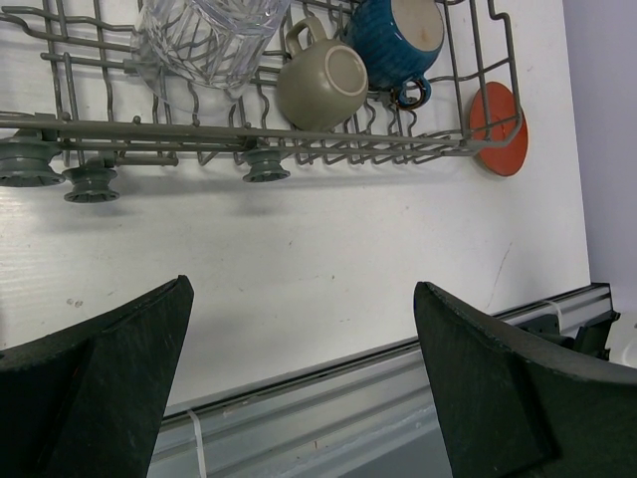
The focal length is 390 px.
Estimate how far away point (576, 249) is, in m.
0.612
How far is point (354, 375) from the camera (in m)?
0.366
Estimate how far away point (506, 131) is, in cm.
50.6
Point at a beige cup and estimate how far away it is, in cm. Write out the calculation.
Pixel: (321, 85)
Edges: (282, 111), (346, 46)
Size in the image = sqrt((346 - 282)^2 + (111 - 46)^2) = 91 px
Real size: about 7.2 cm
Distance from the camera = focal length * real size / size in the image = 390 * 7.2 / 91 = 30.9 cm
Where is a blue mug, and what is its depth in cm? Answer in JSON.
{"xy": [396, 35], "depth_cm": 32.3}
